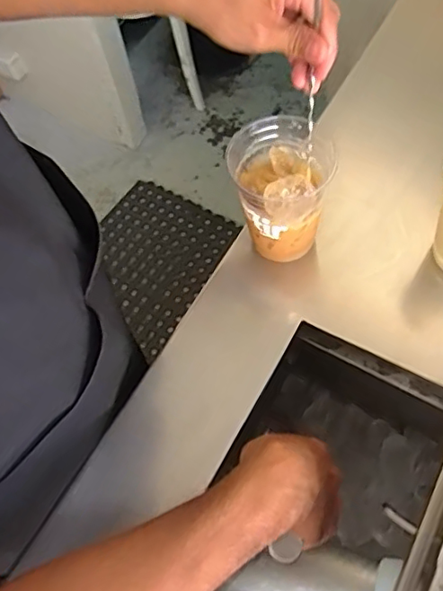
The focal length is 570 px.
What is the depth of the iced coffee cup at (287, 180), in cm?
53.4
